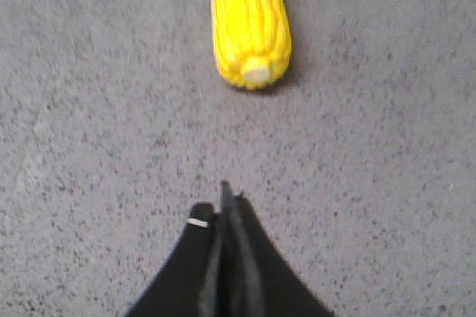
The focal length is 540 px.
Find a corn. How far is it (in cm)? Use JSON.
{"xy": [250, 20], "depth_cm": 34.5}
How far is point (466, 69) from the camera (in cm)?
36.7
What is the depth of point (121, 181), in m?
0.32
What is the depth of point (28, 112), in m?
0.36
